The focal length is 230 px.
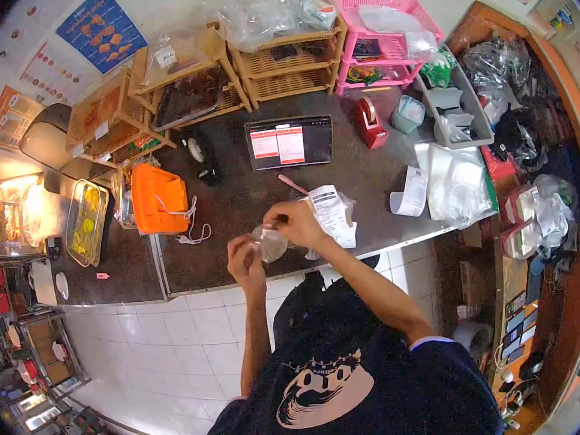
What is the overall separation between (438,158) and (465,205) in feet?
0.66

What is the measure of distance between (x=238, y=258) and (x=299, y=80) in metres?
0.66

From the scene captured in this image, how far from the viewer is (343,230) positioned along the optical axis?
0.59m

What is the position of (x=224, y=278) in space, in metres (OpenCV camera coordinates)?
(-0.218, 0.202, 0.724)

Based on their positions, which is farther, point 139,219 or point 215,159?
point 215,159

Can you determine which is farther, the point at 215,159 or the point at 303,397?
the point at 215,159

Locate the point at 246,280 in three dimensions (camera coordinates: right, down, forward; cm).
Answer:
(-8.8, 12.7, 45.0)

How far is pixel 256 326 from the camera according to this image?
17.50 inches

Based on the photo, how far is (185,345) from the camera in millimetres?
1530

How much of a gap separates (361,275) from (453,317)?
1480mm

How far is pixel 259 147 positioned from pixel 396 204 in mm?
458

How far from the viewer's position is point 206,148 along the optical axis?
0.74m

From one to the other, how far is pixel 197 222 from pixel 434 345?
74.5 cm

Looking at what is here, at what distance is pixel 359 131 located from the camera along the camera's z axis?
0.71 meters

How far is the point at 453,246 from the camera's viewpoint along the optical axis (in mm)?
1252

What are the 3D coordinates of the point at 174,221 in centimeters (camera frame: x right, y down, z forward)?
(-35.1, 1.3, 63.7)

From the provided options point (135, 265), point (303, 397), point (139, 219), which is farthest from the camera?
point (135, 265)

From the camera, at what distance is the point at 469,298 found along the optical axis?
119.3cm

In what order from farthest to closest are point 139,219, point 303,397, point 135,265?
point 135,265, point 139,219, point 303,397

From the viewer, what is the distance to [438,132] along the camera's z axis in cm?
65.1

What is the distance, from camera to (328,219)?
592mm

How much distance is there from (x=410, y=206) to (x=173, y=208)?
0.71 m
